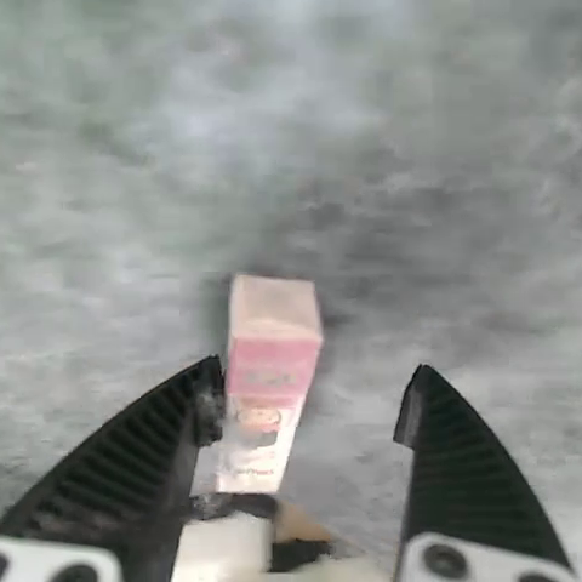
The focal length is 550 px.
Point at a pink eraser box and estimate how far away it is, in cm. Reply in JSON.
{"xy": [274, 340], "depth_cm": 9.6}
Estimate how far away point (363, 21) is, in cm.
7.5
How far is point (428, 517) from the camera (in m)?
0.084
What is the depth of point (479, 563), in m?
0.073
